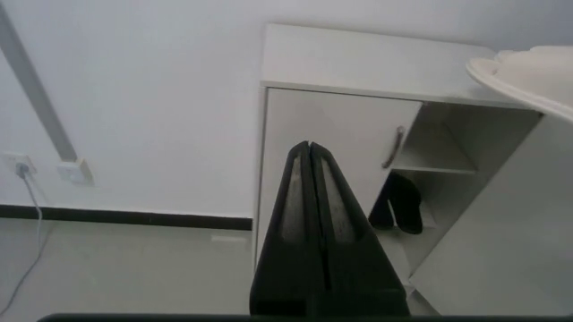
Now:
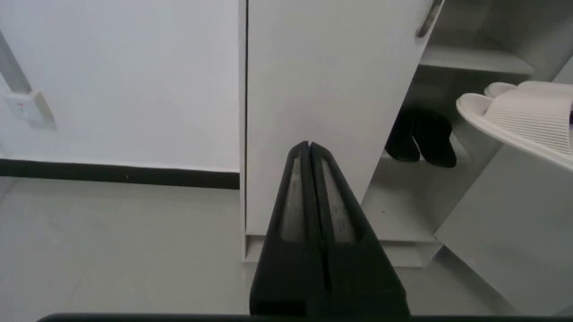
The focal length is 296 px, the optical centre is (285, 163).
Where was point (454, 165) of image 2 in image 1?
[420, 231]
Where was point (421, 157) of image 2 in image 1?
[394, 224]
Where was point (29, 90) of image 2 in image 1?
[75, 159]
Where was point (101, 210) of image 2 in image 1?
[131, 251]
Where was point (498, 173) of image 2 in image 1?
[453, 244]
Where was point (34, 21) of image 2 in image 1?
[87, 113]
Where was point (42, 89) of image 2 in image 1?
[86, 157]
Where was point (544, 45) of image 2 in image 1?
[484, 157]
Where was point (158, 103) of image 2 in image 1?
[181, 168]
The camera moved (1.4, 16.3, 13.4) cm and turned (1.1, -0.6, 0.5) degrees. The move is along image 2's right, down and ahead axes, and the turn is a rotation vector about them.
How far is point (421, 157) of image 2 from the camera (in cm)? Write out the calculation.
In image 1: (394, 224)
Lens distortion: small
Corrected for the turn = (394, 224) rotated by (-1.1, 0.6, -0.5) degrees = (399, 229)
Parallax in y = 229 - 157 = 72 px
Pixels from centre = 229 - 163 = 66 px
Depth = (focal length * move down - pixels from centre * move ahead) / parallax = (296 * 16.3 - 66 * 13.4) / 72 = (4824.8 - 884.4) / 72 = 3940.4 / 72 = 54.7 cm
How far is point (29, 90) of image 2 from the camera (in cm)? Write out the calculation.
In image 1: (75, 159)
Lens distortion: small
Corrected for the turn = (75, 159) rotated by (-1.1, 0.6, -0.5) degrees = (80, 166)
Parallax in y = 166 - 90 = 76 px
Pixels from centre = 166 - 163 = 3 px
Depth = (focal length * move down - pixels from centre * move ahead) / parallax = (296 * 16.3 - 3 * 13.4) / 76 = (4824.8 - 40.2) / 76 = 4784.6 / 76 = 63.0 cm
